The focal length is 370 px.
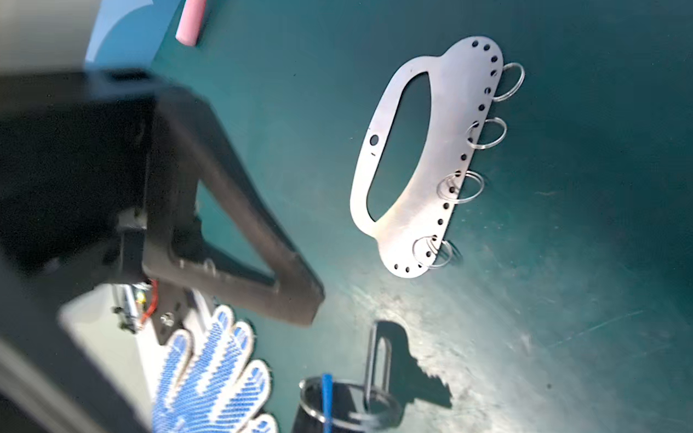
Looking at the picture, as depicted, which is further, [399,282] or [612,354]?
[399,282]

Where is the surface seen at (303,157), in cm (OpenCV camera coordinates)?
(-3.8, -5.0, 31.8)

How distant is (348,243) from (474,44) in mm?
152

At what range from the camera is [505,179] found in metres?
0.22

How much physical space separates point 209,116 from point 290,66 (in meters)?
0.25

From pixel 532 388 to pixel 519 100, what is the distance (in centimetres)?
14.7

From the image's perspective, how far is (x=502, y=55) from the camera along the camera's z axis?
0.23 metres

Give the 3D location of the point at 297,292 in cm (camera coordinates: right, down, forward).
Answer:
(-1.5, 2.1, 11.2)

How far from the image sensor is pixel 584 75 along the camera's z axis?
0.661 ft

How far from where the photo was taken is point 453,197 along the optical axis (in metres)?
0.23

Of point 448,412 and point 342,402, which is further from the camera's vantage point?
point 448,412

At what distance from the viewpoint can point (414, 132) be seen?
0.843 ft

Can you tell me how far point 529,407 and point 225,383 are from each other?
243 mm

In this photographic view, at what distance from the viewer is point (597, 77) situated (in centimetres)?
19.8

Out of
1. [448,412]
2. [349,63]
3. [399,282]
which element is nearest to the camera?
[448,412]

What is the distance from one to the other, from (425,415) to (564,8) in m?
0.23

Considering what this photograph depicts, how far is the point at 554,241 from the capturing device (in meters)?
0.20

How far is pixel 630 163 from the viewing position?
0.611ft

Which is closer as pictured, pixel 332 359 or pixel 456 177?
pixel 456 177

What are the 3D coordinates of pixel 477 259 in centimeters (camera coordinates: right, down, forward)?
(7.5, 2.2, 22.3)

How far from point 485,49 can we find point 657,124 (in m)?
0.10

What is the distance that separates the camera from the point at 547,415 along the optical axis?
19.5cm

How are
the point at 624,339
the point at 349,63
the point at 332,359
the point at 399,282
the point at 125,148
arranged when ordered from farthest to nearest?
the point at 349,63 > the point at 332,359 > the point at 399,282 > the point at 624,339 > the point at 125,148
